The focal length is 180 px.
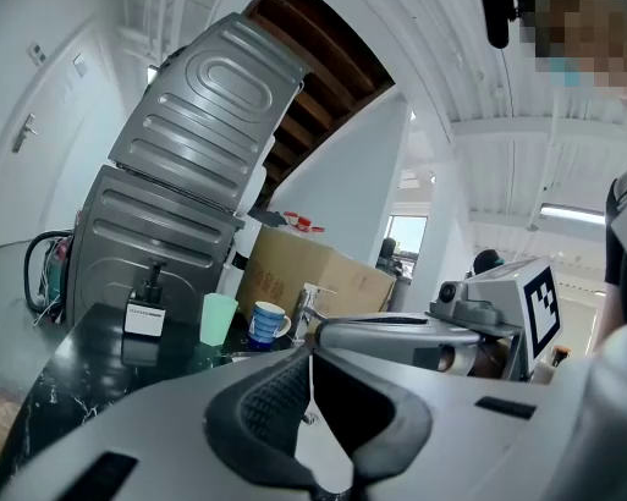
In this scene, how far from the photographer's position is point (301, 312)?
49.5 cm

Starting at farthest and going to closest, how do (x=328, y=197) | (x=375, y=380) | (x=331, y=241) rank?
(x=328, y=197)
(x=331, y=241)
(x=375, y=380)

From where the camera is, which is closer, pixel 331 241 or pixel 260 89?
pixel 260 89

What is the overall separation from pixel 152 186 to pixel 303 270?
1.860 feet

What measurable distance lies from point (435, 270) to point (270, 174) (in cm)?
198.4

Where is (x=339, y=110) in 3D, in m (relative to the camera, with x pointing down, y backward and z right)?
(-1.315, -1.502, 0.244)

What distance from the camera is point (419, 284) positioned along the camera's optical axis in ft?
5.214

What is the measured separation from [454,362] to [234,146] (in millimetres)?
758

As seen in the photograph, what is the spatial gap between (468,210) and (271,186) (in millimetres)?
3171

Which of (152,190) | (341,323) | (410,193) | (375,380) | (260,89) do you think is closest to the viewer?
(375,380)

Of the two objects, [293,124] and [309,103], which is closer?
[309,103]

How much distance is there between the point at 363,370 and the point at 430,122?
80.42 inches

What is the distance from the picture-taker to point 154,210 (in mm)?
459

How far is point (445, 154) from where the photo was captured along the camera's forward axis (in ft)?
5.251

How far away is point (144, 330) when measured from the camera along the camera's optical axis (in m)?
0.227

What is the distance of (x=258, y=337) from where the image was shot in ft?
1.248

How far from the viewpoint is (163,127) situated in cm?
42.3

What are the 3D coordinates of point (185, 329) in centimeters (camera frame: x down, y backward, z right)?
(16.3, -31.9, -26.8)

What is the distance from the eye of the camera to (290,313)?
2.003 feet

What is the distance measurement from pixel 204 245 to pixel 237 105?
20.63 inches

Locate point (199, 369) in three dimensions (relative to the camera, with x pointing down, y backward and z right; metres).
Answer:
(0.186, -0.229, -0.179)

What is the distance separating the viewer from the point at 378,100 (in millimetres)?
1413
